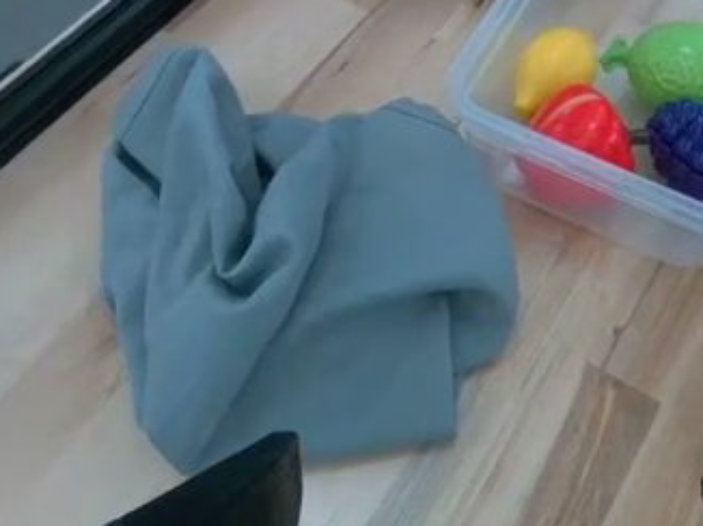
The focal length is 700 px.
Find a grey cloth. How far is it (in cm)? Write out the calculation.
Location: (309, 279)
Opposite edges: (103, 269), (506, 226)
Size in the image = sqrt((506 - 103)^2 + (269 - 226)^2) = 405 px
True size ≈ 18.7 cm
Depth = focal length * true size / size in the image = 700 * 18.7 / 405 = 32.3 cm
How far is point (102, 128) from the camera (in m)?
0.385
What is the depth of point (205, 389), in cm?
26.9
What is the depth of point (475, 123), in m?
0.317
